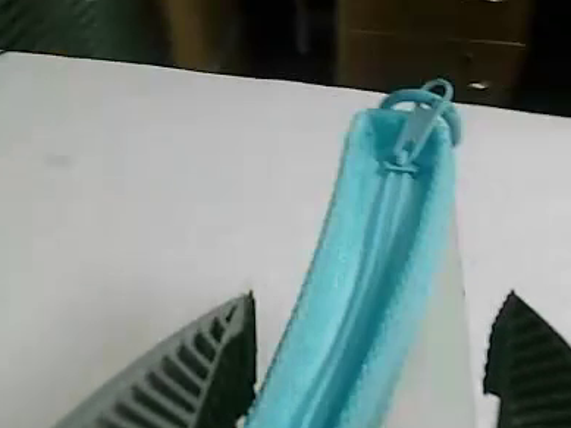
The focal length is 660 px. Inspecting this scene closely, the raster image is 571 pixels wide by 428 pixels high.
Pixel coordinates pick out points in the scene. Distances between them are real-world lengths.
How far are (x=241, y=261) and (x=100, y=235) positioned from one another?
0.100 m

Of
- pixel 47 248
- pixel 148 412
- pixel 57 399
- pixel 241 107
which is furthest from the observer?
pixel 241 107

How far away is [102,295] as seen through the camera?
1.315ft

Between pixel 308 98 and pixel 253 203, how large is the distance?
5.05 inches

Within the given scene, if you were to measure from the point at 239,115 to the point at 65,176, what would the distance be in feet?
0.462

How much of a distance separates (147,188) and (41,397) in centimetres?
16.6

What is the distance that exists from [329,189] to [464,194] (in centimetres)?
9.0

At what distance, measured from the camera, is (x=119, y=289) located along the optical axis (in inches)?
15.89

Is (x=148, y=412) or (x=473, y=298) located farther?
(x=473, y=298)

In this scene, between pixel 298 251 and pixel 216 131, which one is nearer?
pixel 298 251

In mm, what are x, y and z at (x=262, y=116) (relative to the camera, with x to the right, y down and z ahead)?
(-19, -77, 522)

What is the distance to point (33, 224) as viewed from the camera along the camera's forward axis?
0.453m

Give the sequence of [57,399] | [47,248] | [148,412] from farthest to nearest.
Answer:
1. [47,248]
2. [57,399]
3. [148,412]

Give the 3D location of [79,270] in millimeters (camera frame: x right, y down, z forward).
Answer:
(-128, 35, 418)

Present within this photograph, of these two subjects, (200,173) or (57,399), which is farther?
(200,173)

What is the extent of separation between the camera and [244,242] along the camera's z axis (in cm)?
42.4

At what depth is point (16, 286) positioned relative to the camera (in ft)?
1.355

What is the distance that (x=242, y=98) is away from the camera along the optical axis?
21.39 inches

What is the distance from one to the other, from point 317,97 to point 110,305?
0.796 ft

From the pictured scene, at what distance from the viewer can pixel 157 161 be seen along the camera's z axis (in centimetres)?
49.2

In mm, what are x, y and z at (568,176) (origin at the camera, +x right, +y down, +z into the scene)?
(190, -25, 444)

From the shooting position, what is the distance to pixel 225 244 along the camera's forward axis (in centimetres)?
42.4

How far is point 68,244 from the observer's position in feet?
1.432
